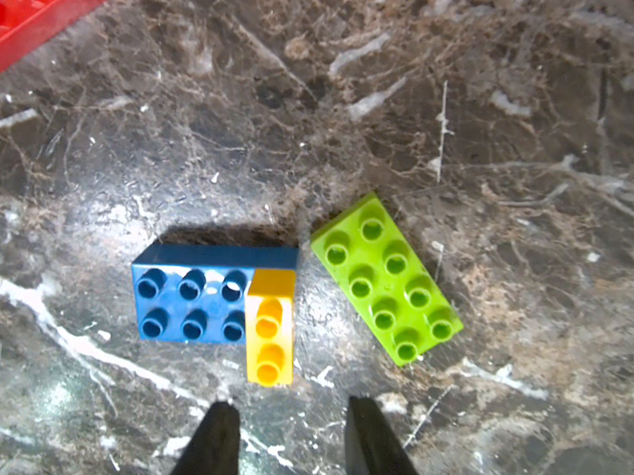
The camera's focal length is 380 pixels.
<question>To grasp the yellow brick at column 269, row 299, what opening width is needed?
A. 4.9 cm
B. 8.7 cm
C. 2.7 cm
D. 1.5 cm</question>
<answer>D</answer>
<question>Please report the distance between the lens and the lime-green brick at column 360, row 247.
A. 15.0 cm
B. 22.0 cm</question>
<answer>A</answer>
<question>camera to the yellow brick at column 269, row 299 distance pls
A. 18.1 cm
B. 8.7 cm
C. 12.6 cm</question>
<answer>C</answer>
